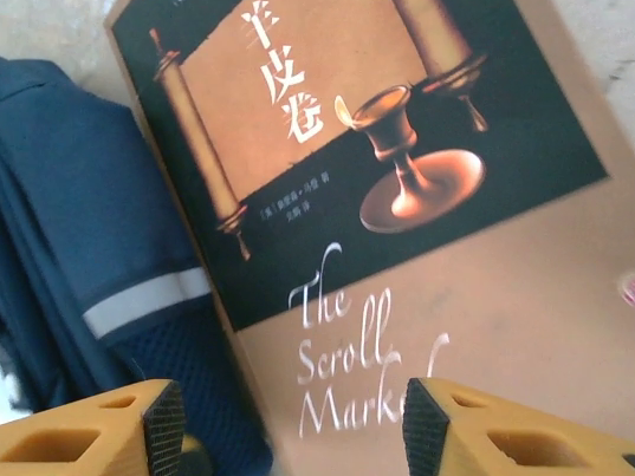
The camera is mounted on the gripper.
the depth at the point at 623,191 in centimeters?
The camera is 10.1cm from the point at 623,191.
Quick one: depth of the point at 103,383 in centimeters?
Depth: 16.8cm.
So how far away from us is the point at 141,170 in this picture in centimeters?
Roughly 16.6cm.
